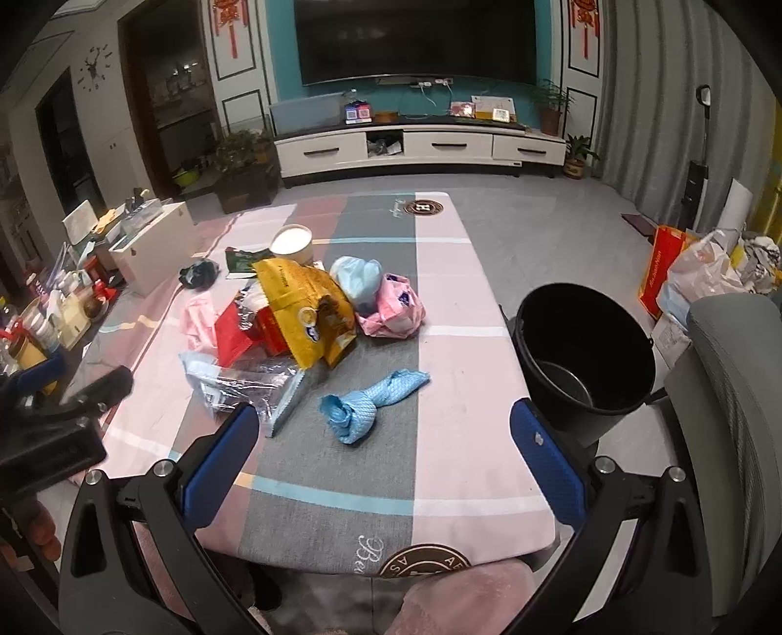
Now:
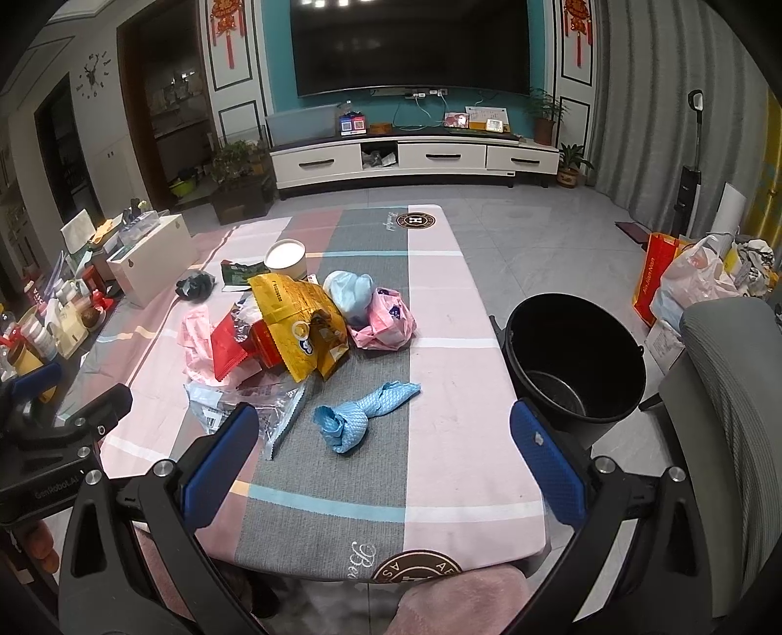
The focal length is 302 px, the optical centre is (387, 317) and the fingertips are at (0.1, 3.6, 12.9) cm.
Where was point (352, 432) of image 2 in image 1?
[359, 422]
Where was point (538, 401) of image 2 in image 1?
[546, 393]
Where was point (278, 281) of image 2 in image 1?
[285, 266]
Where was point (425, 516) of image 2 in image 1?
[433, 509]
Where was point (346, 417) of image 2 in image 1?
[353, 407]
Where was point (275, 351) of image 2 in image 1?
[280, 339]
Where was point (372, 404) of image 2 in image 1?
[380, 393]
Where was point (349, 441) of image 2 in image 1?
[357, 431]
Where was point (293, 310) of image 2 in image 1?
[300, 296]
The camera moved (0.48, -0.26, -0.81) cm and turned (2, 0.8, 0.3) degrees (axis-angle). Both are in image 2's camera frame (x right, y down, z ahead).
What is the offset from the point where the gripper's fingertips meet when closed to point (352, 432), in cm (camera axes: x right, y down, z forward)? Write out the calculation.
In image 1: (359, 422)
Lens distortion: small
Corrected for the turn = (359, 422) rotated by (-2, -0.8, -0.3) degrees = (355, 434)
Disparity in x = 355 - 352 = 3 px, too small to triangulate
Estimated depth: about 25.9 cm
Right of the camera: about -3.2 cm
Down from the camera: about 10.4 cm
From the fingertips = (right, down, depth) - fingertips = (-3.2, 10.4, 25.9) - (0.1, 3.6, 12.9) = (-3.3, 6.8, 13.0) cm
Between the fingers? no
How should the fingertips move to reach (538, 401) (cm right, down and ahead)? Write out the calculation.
In image 1: (546, 393)
Lens distortion: too large to triangulate
Estimated depth: about 28.9 cm
Right of the camera: about 16.4 cm
Down from the camera: about 9.1 cm
From the fingertips = (right, down, depth) - fingertips = (16.4, 9.1, 28.9) - (0.1, 3.6, 12.9) = (16.3, 5.5, 16.0) cm
Between the fingers? no
